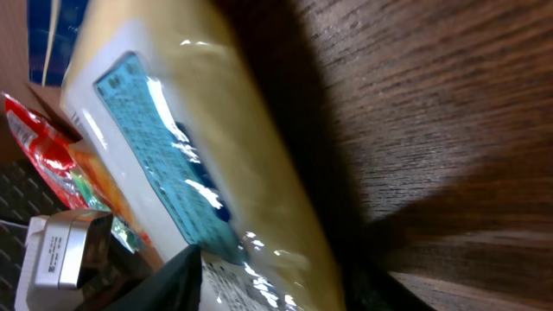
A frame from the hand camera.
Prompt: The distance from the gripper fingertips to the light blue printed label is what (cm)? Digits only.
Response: 5.1

